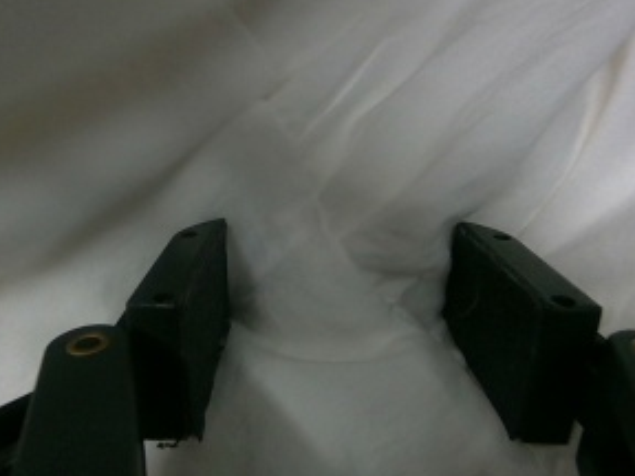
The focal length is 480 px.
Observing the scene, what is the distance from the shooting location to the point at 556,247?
11.8 centimetres

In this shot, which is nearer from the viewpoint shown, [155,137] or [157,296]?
[157,296]

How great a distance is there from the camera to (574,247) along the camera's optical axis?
11.7 cm

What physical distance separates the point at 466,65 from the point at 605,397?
0.097m

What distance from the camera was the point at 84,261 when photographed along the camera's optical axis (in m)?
0.133

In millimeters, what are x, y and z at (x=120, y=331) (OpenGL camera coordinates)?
(-30, -14, -72)

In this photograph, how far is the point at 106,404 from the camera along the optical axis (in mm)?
58

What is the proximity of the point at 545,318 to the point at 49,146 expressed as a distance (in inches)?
5.60

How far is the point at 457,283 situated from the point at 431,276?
0.43 inches

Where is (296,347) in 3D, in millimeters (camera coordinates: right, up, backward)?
(-5, -26, -114)

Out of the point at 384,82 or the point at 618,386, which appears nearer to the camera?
the point at 618,386

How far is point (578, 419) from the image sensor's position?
0.078m

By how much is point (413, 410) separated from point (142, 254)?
81 mm

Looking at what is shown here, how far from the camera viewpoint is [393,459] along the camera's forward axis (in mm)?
96

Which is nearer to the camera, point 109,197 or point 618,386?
point 618,386

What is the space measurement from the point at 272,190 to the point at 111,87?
6.5cm

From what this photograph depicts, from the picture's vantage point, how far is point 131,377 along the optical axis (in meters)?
0.063

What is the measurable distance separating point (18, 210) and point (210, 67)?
0.073 m

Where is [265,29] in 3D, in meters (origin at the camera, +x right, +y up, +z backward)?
(-0.017, 0.067, -0.153)

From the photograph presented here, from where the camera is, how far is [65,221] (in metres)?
0.136

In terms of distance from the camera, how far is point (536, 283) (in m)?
0.082
